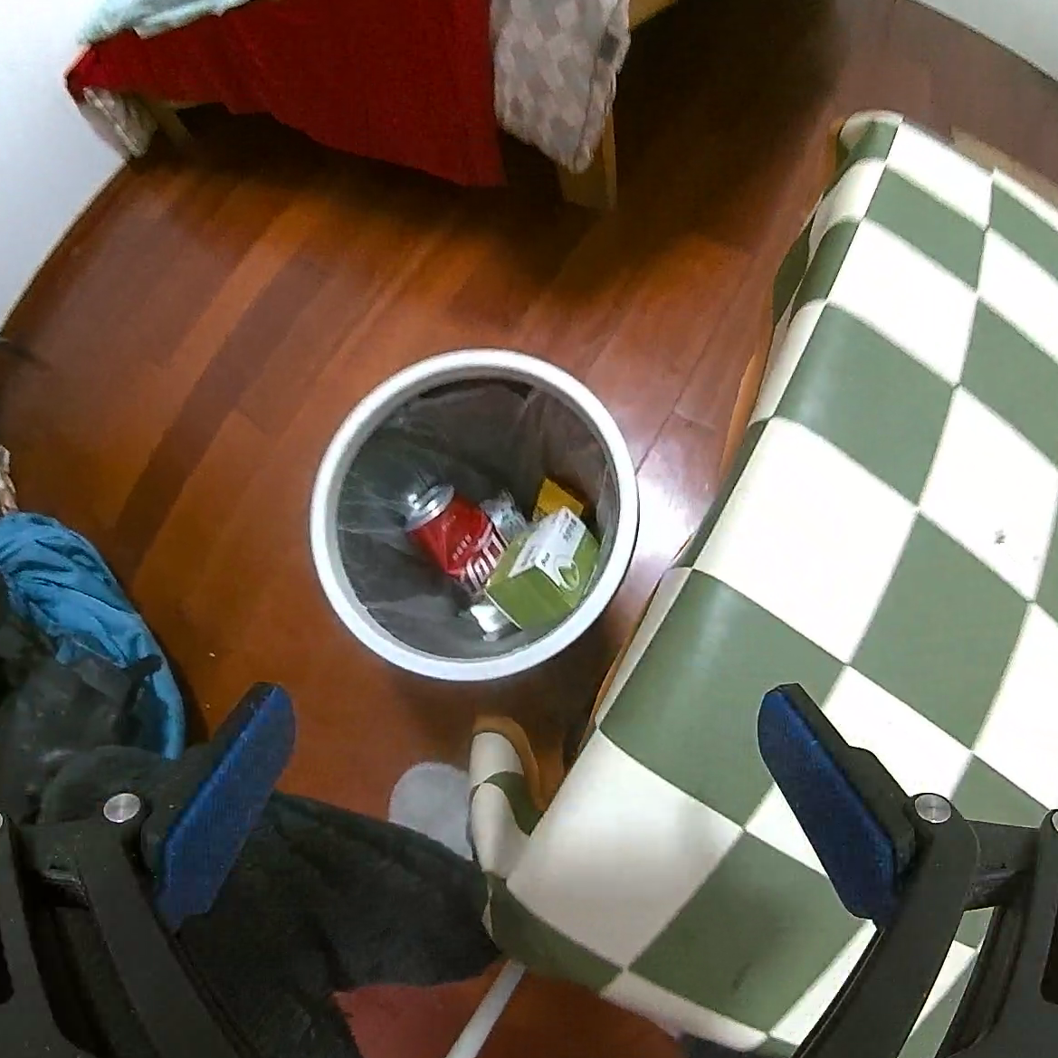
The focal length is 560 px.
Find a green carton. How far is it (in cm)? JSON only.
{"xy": [541, 579], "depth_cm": 48.3}
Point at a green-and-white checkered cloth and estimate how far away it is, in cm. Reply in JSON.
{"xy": [983, 493], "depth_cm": 19.4}
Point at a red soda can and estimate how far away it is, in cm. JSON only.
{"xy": [462, 538], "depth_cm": 54.3}
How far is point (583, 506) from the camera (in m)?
0.543
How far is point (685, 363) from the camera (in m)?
0.703
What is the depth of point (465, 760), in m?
0.620
